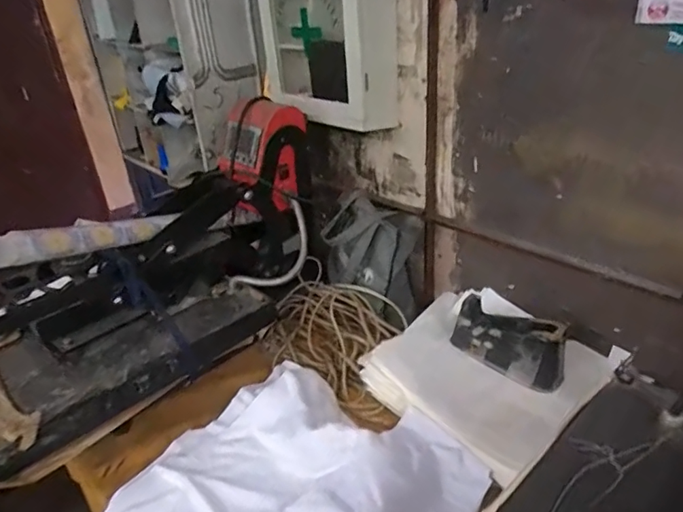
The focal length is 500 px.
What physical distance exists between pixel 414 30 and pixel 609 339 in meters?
0.69

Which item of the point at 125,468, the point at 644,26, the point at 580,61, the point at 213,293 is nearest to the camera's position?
the point at 644,26

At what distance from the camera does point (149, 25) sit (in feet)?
4.01

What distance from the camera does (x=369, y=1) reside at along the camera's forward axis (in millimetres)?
931

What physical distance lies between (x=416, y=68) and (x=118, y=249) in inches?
26.45

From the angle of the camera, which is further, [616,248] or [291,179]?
[291,179]

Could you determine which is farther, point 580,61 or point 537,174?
point 537,174

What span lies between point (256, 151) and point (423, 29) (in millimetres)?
403

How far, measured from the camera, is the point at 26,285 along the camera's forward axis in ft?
2.98

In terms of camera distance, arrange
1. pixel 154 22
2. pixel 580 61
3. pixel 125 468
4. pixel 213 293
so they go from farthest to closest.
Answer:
pixel 154 22, pixel 213 293, pixel 125 468, pixel 580 61

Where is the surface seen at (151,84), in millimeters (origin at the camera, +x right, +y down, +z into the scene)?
(-493, -444, 1304)

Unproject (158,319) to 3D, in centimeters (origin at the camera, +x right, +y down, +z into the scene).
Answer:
(-34.9, 12.1, 95.7)

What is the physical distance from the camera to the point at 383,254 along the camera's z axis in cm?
105.7

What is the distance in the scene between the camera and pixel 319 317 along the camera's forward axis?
1.10 metres

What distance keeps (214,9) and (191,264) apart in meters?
0.58

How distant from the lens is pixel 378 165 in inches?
46.82

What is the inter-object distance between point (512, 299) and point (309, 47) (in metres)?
0.68

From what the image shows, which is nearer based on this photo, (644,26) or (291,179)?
(644,26)

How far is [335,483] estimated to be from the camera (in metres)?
0.75

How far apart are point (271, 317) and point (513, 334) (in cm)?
45.2

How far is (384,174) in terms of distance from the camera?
1189 millimetres

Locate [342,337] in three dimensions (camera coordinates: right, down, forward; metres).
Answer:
(0.001, 0.171, 1.049)

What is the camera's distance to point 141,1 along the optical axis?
3.844ft
